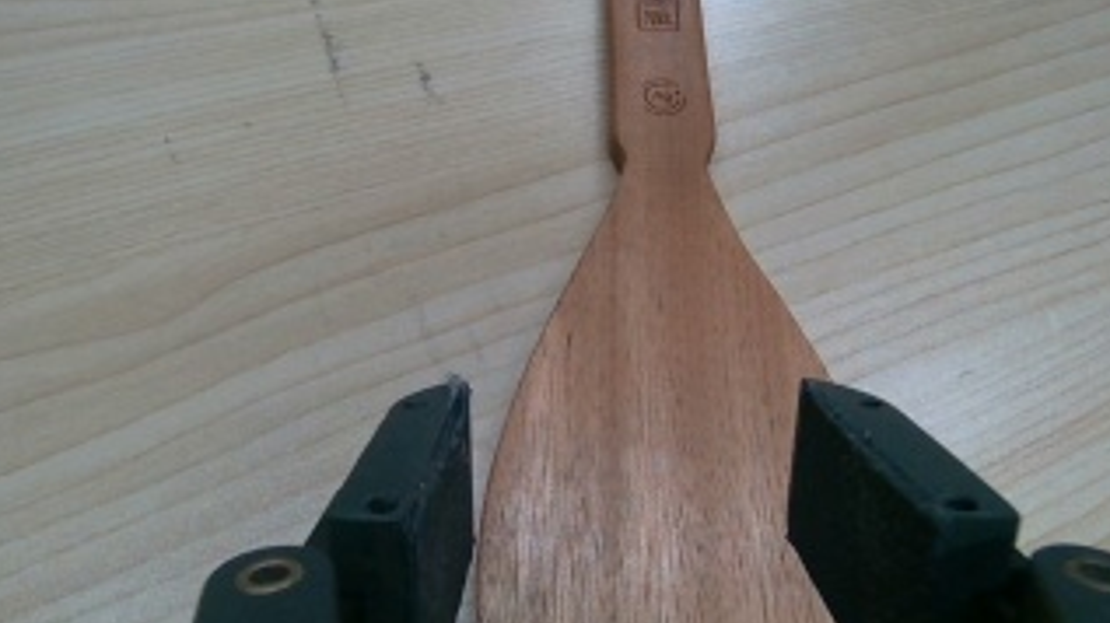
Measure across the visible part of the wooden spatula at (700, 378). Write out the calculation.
Real span ≈ 6.2 cm
Opposite edges: (513, 409), (817, 360)
Span in the image = √((817 − 513)² + (409 − 360)²) = 308 px
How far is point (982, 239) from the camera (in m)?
0.179
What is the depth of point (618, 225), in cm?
16.6
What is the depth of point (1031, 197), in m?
0.185
